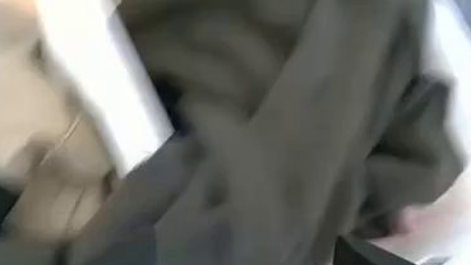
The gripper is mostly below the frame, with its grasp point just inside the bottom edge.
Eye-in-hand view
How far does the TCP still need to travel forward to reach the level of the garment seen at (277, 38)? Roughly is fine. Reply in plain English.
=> 9 inches or so.
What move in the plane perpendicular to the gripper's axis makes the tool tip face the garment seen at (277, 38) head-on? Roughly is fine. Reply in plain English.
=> The offset is 2 inches to the right and 2 inches up.
